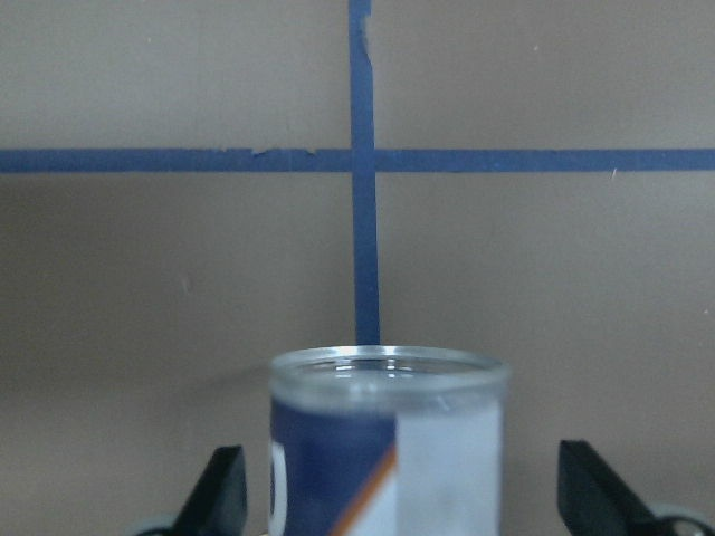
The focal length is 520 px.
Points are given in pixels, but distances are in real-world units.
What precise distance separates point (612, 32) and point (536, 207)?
0.286 ft

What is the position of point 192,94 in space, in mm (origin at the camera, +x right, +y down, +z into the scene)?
(-69, -73, 215)

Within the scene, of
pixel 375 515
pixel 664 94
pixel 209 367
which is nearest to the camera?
pixel 375 515

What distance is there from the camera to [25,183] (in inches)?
8.19

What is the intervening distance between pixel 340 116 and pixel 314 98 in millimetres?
13

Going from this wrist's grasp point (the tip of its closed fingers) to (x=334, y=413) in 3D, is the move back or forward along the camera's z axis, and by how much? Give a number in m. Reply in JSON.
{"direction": "forward", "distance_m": 0.034}

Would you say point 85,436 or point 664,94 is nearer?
point 85,436

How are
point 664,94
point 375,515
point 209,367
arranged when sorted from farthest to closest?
point 664,94, point 209,367, point 375,515

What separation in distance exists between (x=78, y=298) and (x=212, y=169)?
0.07 meters

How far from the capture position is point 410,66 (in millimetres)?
223

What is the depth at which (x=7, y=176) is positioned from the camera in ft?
0.68

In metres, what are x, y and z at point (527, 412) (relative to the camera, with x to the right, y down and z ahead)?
(0.070, 0.060, 0.216)

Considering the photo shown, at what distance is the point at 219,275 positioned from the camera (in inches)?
8.31

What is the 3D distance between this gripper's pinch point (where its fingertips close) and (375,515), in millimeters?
42

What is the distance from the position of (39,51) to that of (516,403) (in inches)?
9.64

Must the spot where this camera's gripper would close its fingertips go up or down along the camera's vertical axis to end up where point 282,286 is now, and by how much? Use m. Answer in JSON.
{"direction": "up", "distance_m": 0.051}

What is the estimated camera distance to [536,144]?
224 millimetres

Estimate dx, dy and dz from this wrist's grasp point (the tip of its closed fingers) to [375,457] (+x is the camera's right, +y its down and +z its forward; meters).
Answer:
(-0.006, 0.011, 0.030)

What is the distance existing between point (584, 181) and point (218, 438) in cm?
18.7

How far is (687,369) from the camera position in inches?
8.75

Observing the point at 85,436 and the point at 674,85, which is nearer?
the point at 85,436

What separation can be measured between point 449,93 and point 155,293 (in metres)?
0.15

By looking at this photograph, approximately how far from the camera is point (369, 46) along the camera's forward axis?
0.22 meters

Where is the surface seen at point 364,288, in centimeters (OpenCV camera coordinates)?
(0.2, 0.8, 21.5)

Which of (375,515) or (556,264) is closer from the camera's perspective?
(375,515)

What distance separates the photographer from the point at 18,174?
20.8 centimetres

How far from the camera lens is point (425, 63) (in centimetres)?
22.3
